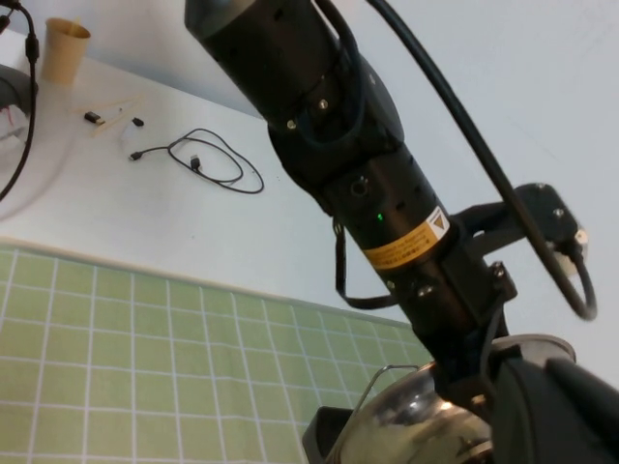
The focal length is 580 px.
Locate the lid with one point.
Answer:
(401, 425)

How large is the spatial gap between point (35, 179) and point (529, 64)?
2.096ft

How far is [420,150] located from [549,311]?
321 mm

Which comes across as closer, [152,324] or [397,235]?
[397,235]

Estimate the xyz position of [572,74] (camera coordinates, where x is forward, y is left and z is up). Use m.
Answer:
(0.755, -0.337, 0.217)

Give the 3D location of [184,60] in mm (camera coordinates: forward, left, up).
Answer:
(964, 202, 301)

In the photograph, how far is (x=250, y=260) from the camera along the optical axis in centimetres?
73.5

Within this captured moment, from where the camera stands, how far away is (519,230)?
13.80 inches

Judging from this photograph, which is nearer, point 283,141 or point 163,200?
point 283,141

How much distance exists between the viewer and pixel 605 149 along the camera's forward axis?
0.723 m

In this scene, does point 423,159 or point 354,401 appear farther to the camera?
point 423,159

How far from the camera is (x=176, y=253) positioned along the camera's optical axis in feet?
2.229

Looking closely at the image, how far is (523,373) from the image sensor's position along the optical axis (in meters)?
0.107

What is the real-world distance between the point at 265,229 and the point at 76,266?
0.859 ft

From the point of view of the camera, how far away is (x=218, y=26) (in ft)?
0.881

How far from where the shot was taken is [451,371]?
0.347 metres

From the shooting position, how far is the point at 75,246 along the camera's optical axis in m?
0.616

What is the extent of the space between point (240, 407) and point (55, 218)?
28.4cm
